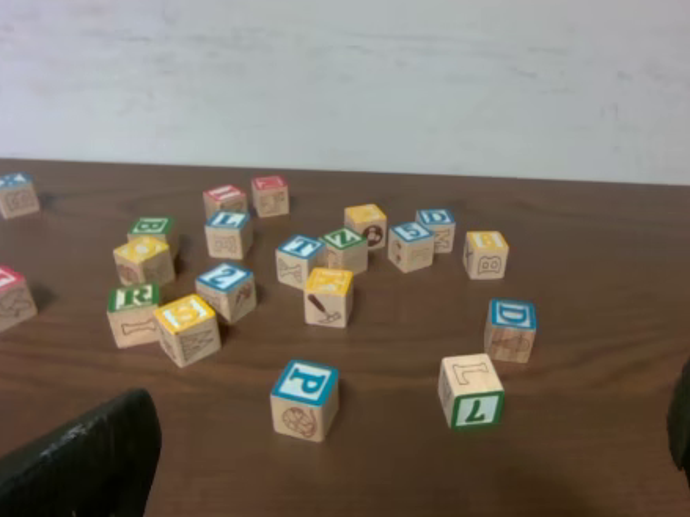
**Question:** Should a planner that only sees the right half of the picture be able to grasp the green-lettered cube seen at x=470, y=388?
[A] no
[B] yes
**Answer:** B

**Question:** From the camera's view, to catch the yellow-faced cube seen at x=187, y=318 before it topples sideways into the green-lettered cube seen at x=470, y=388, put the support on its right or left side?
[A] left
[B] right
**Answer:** B

